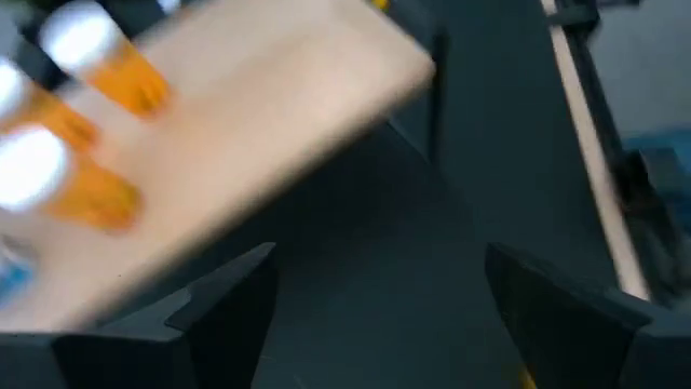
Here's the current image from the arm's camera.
**What depth would a depth sensor at the camera report for the point at (26, 269)? A rough figure will do.**
about 0.23 meters

**Compute the depth of the point at (267, 371) in camera coordinates. A rough figure will do.**
about 0.33 meters

**Give me the depth of the point at (236, 202). A rough figure will do.**
about 0.23 meters

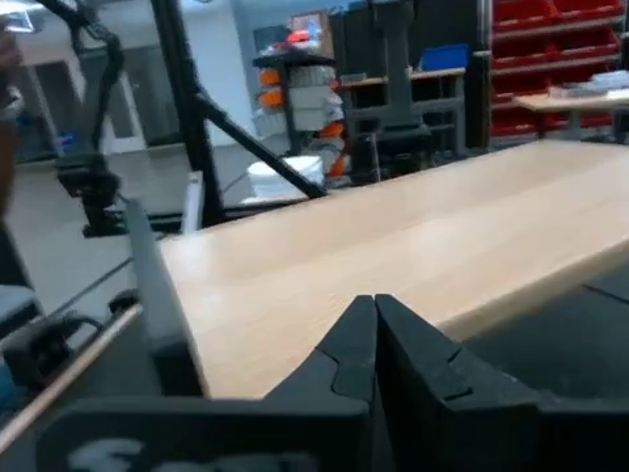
**What depth would a depth sensor at the camera report for the point at (248, 321)? A rough figure will do.**
about 0.19 meters

**Compute the depth of the point at (472, 268) in camera coordinates. A rough figure will do.**
about 0.20 meters

**Give me the depth of the point at (202, 169). A rough figure will do.**
about 0.78 meters

